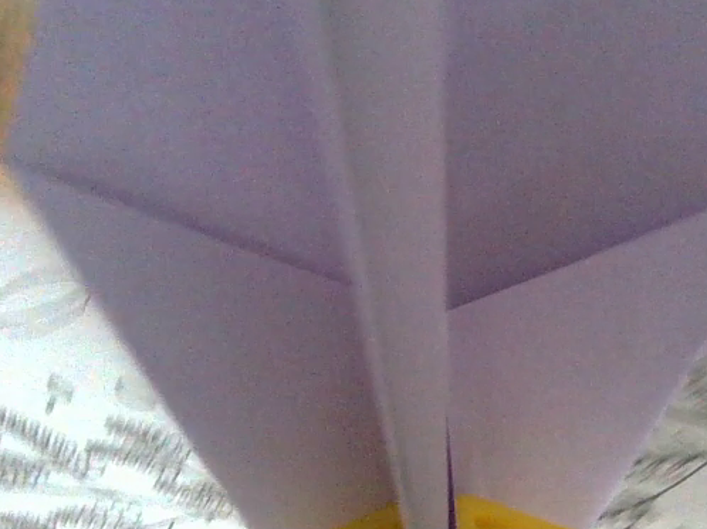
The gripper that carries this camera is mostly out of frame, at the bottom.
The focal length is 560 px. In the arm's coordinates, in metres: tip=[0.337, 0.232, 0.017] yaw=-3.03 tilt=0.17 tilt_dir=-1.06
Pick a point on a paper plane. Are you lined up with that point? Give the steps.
Paper plane: pixel (588, 285)
Spot straight below the gripper: (444, 505)
Offset right in the image ≈ 0.022 m
Offset up in the image ≈ 0.041 m
Image right, in the arm's axes = (cos(yaw), sin(yaw)) = (cos(-3.03), sin(-3.03)) = (-0.994, -0.111)
Image up, in the arm's axes = (-sin(yaw), cos(yaw)) = (0.111, -0.994)
Move = offset right × image right + offset up × image up = 0.022 × (-0.994, -0.111) + 0.041 × (0.111, -0.994) = (-0.017, -0.043) m
Goal = tip + move = (0.337, 0.232) + (-0.017, -0.043) = (0.320, 0.189) m
Distance to move = √((-0.017)² + (-0.043)²) = 0.046 m
Lined up (within 0.02 m)? 0.046 ≥ 0.02, so no
